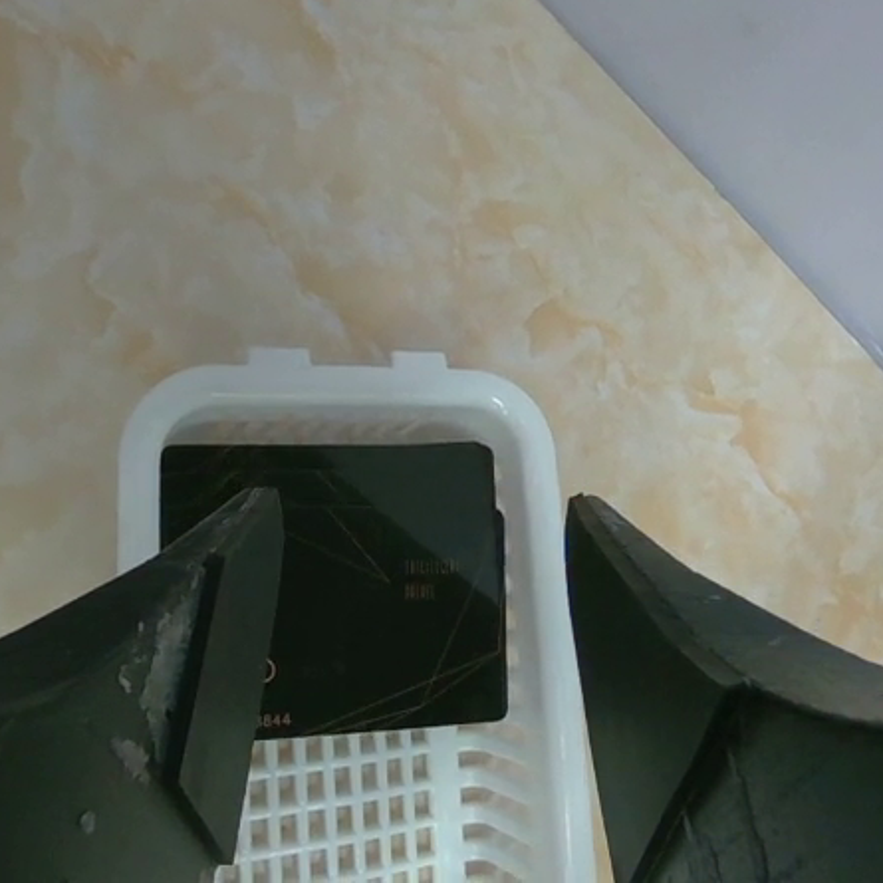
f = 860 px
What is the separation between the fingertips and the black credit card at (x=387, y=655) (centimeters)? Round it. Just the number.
7
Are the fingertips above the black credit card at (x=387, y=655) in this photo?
yes
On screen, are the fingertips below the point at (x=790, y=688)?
no
